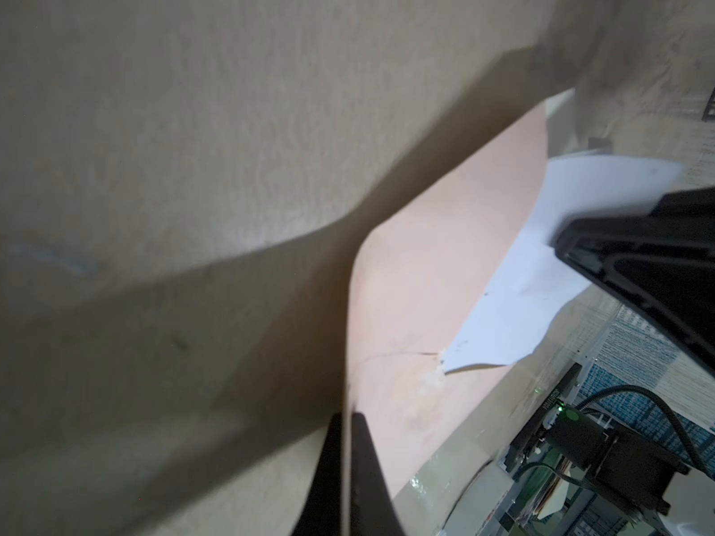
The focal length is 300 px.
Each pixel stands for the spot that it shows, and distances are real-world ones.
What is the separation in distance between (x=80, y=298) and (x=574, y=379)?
61.3cm

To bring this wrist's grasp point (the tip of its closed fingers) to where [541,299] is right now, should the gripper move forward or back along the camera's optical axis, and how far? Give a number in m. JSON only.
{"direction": "forward", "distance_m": 0.046}

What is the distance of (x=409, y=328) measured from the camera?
97mm

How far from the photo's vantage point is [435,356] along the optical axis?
119mm

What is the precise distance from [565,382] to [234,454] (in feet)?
1.73

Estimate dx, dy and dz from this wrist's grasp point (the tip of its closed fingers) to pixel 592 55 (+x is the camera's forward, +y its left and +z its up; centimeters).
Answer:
(1.6, -9.1, 12.2)

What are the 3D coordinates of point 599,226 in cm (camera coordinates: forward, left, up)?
(9.3, -7.4, 1.2)

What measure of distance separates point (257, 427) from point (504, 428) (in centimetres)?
32.3

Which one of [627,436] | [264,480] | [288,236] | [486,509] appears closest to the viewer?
[288,236]

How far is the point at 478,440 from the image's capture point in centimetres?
26.4

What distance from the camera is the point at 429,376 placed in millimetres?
124

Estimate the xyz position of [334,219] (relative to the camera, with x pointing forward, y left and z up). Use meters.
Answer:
(0.066, 0.005, 0.010)

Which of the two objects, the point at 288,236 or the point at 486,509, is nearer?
the point at 288,236

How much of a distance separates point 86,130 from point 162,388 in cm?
4.4

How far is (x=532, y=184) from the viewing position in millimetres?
91

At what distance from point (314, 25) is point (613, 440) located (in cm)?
53.2

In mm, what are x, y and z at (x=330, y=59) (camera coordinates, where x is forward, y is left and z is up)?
(51, 5, 34)

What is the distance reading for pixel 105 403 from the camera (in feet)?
0.17

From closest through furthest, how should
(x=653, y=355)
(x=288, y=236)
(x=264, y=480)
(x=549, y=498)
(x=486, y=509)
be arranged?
(x=288, y=236)
(x=264, y=480)
(x=486, y=509)
(x=653, y=355)
(x=549, y=498)

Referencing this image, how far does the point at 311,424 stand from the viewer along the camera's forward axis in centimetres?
9.4

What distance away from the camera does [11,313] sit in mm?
39

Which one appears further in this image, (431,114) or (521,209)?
(521,209)

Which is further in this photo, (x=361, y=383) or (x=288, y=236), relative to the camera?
(x=361, y=383)

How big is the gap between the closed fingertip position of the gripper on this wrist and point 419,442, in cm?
7.5

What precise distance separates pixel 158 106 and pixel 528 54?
96mm

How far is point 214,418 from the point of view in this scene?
69 mm

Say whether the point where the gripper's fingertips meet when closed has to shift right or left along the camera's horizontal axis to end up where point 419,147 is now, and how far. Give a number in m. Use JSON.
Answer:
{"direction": "right", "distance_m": 0.018}
